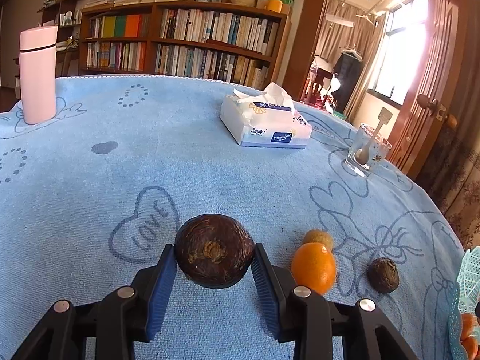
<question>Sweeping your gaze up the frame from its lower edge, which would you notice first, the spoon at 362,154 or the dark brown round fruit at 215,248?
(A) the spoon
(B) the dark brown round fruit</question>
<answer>B</answer>
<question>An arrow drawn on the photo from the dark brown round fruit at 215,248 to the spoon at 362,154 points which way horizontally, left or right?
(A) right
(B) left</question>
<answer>A</answer>
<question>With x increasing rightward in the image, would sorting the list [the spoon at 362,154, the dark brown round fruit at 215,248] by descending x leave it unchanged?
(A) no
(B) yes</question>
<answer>B</answer>
